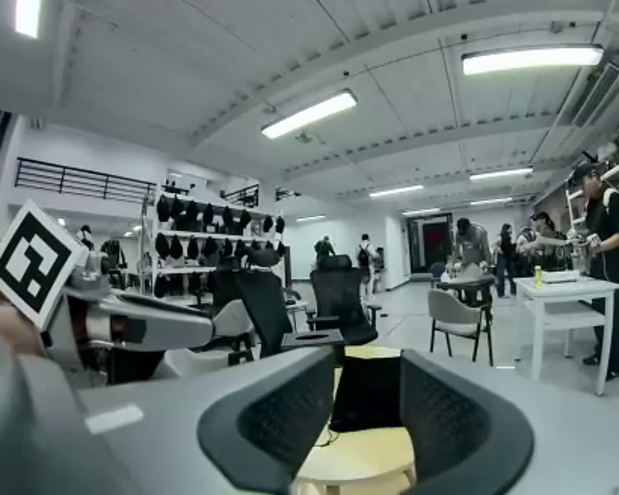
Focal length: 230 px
### Tell me the distance from the camera to the spot at <252, 110>.
230cm

### Please report the distance between the lens and the spot at <464, 187>.
386cm

### Work out how far the spot at <252, 110> is from the spot at <464, 187>.
412cm

### From the camera, how far is the spot at <544, 289>?
95cm

### Which one is less deep in the scene, the spot at <281, 113> or the spot at <456, 77>?
the spot at <456, 77>

### Could you estimate how far the spot at <219, 222> is from the camera?
317cm

### what depth is the spot at <521, 91> at
148cm

### Taking depth into account, what's the distance between the spot at <281, 113> and the spot at <456, 77>?
205cm

